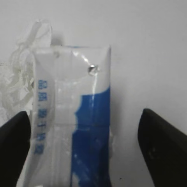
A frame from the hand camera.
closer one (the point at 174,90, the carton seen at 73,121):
The carton seen at 73,121
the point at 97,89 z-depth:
7.5 cm
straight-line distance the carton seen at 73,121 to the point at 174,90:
13.4 cm
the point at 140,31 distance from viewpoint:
18.4 cm
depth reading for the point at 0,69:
17.0 cm
